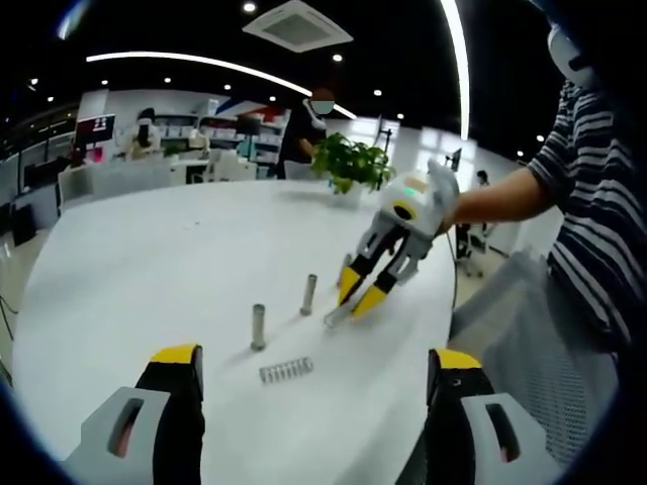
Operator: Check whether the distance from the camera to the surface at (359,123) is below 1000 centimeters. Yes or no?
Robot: Yes
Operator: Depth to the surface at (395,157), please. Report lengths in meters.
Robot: Around 4.330 meters
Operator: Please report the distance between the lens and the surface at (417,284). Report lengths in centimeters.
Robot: Around 40.4 centimeters
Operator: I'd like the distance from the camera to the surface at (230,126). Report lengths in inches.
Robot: Around 154.3 inches
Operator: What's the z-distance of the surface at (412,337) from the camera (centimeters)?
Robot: Around 26.1 centimeters
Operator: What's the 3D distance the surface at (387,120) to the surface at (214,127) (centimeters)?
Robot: Around 387.2 centimeters
